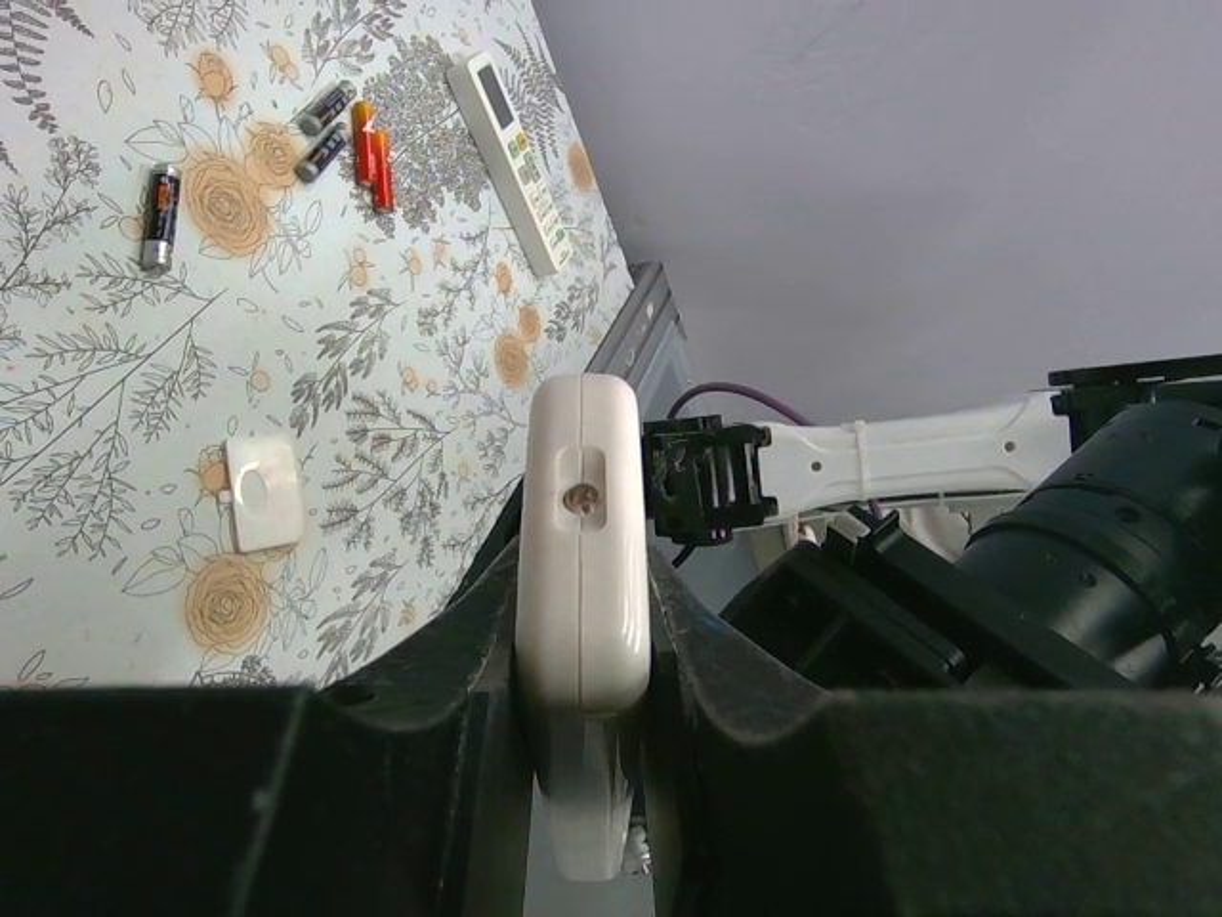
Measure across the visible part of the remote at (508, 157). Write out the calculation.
Real span: about 14.5 cm
Opposite edges: (466, 62), (559, 268)
Span in the image = sqrt((559 - 466)^2 + (268 - 62)^2) = 226 px
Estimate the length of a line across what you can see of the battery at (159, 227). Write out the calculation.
Real span: about 4.3 cm
Opposite edges: (154, 270), (168, 165)
Span in the image = sqrt((168 - 154)^2 + (270 - 165)^2) = 106 px
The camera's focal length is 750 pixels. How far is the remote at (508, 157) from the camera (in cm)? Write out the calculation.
Depth = focal length * real span / span in the image = 750 * 14.5 / 226 = 48.1 cm
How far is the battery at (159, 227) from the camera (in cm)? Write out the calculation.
Depth = focal length * real span / span in the image = 750 * 4.3 / 106 = 30.4 cm
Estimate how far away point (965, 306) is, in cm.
68.6
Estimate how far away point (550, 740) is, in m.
0.096
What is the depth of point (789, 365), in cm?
78.2
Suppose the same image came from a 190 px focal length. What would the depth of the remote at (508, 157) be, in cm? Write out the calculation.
Depth = focal length * real span / span in the image = 190 * 14.5 / 226 = 12.2 cm
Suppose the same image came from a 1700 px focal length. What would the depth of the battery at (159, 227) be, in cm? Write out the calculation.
Depth = focal length * real span / span in the image = 1700 * 4.3 / 106 = 69.0 cm
